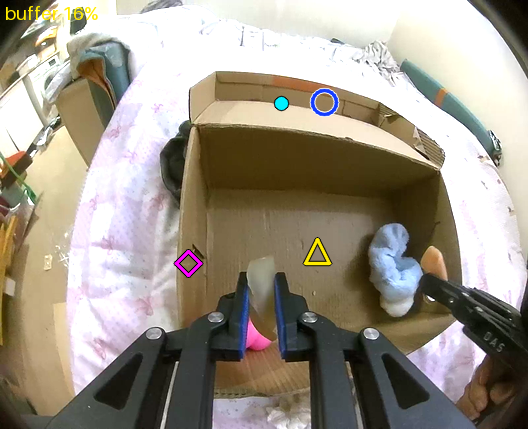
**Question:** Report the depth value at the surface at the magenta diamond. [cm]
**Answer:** 12.2 cm

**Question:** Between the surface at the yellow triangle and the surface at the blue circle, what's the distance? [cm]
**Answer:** 24.3 cm

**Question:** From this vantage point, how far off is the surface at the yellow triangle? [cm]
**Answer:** 22.8 cm

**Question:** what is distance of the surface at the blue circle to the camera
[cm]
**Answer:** 28.2 cm

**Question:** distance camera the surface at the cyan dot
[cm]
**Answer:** 27.8 cm

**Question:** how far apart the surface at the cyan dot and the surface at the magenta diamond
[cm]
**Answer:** 27.7 cm

